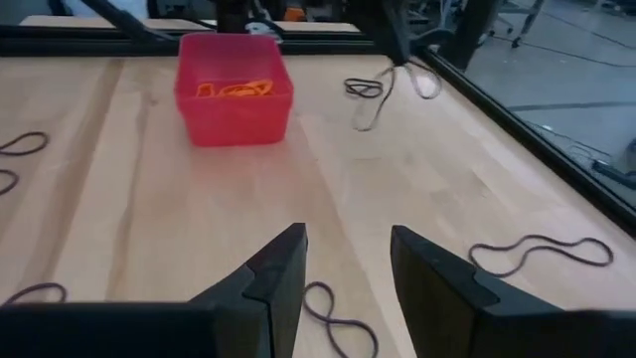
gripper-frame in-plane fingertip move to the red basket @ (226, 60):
left by 15 centimetres, up by 6 centimetres
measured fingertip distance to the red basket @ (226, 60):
43 centimetres
